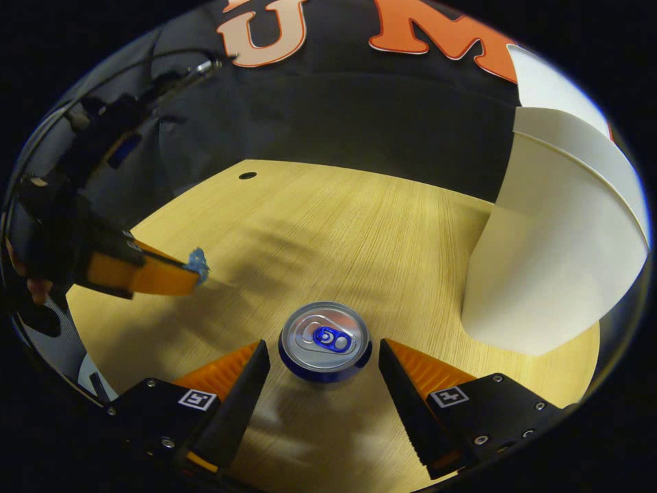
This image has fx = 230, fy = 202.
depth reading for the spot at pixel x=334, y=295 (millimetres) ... 251
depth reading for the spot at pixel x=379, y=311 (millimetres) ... 232
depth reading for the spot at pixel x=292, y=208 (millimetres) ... 405
